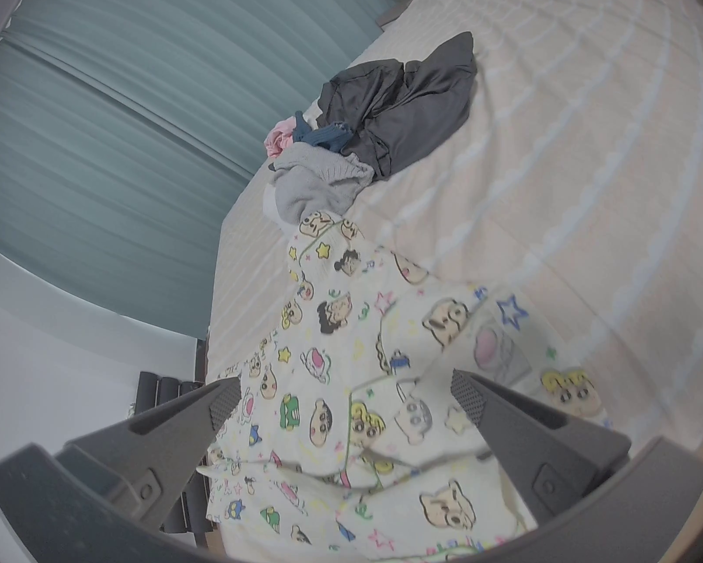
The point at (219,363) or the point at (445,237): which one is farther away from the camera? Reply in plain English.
That's the point at (219,363).
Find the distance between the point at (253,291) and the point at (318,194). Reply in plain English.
approx 28.7 cm
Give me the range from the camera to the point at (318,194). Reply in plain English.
Close to 36.5 cm.
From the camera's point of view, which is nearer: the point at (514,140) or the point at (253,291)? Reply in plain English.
Closer: the point at (514,140)
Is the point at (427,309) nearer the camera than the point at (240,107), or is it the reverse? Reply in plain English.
The point at (427,309) is the nearer one.
